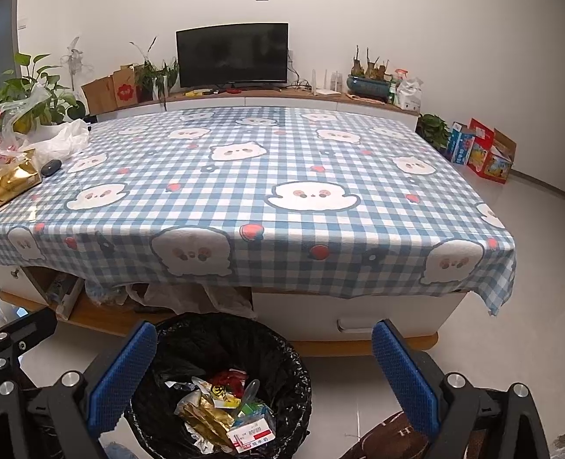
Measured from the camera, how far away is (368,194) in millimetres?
375

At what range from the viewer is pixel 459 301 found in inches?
16.97

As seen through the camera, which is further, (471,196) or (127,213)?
(471,196)

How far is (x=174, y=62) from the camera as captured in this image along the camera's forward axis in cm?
154.5

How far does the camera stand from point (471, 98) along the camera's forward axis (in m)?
1.626

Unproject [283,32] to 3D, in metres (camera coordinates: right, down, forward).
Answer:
(0.027, -1.260, 1.374)

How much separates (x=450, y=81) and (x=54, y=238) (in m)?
2.411

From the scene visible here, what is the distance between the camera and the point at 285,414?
32.6 centimetres

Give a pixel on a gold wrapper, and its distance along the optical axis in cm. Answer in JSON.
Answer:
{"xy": [204, 418], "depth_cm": 38.9}

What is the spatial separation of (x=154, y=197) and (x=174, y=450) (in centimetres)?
39.4

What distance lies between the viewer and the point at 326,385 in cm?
58.1

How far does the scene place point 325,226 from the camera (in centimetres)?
31.1

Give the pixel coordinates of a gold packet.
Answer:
[10, 183]

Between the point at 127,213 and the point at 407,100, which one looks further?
the point at 407,100

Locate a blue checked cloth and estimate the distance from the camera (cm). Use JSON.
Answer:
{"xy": [260, 183], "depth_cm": 38.4}

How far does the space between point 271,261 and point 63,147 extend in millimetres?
593

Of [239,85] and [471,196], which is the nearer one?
[471,196]

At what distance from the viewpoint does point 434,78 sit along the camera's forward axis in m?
1.573

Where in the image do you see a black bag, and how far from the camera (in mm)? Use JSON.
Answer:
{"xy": [217, 401], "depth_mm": 443}

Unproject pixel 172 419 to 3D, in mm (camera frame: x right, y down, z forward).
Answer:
(-205, 358, 383)

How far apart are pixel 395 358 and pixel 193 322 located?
1.319 ft
